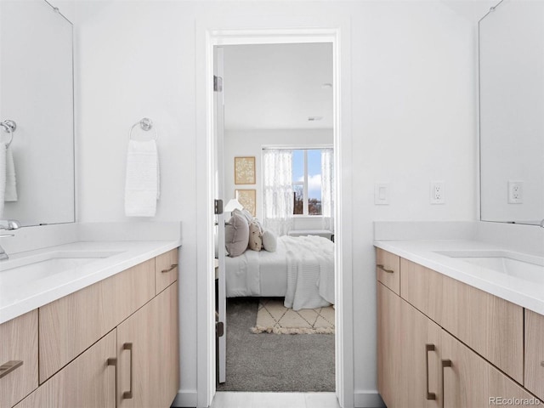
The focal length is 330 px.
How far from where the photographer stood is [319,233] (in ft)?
20.6

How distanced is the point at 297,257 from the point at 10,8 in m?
2.79

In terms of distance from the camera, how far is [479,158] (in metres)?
1.72

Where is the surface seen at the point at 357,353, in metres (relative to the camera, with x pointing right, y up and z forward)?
(0.45, -0.78, 1.73)

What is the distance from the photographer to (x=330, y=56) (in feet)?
11.0

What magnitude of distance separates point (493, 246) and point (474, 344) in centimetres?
80

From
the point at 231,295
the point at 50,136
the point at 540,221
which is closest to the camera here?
the point at 540,221

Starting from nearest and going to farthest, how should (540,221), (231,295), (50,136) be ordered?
(540,221) < (50,136) < (231,295)

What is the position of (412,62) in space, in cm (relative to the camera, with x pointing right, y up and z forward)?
(74, 75, 174)

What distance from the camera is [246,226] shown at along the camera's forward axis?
3.57 metres

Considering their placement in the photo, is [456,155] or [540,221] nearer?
[540,221]

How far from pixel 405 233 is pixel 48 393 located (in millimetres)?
1585

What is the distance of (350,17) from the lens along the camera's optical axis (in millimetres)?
1730

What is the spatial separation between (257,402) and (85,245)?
123 cm

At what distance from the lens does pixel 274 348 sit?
239 centimetres

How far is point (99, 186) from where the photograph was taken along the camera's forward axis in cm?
177

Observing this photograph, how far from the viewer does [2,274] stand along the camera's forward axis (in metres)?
1.06

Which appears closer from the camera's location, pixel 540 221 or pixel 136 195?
pixel 540 221

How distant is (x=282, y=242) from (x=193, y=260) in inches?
106

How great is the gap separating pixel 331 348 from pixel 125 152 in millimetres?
1912

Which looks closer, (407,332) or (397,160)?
(407,332)

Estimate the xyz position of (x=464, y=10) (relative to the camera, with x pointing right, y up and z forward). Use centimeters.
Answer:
(100, 101, 172)

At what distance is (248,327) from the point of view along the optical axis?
9.06 feet
